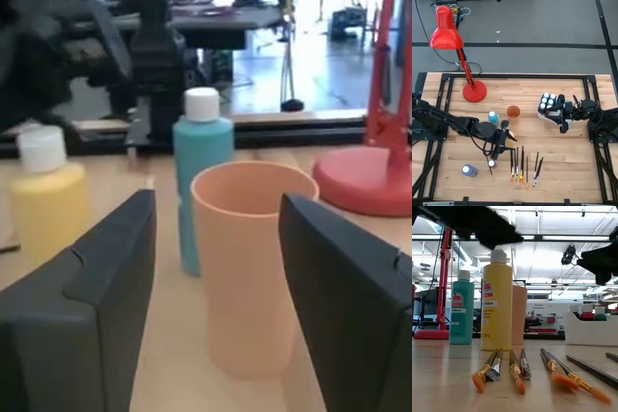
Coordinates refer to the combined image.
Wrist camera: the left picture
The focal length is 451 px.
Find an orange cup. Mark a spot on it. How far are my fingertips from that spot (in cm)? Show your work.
Where the fingertips would meet: at (226, 240), depth: about 10.9 cm
Orange cup: at (248, 258), depth: about 25.4 cm
Ahead = object depth - fingertip depth = 25.4 - 10.9 = 14.5 cm
Right of the fingertips: about 2.7 cm
Down from the fingertips: about 3.5 cm
Distance = sqrt(ahead^2 + right^2 + down^2) = sqrt(14.5^2 + 2.7^2 + 3.5^2) = 15.2 cm
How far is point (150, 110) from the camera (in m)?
0.677
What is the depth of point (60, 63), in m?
0.277
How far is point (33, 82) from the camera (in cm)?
28.3
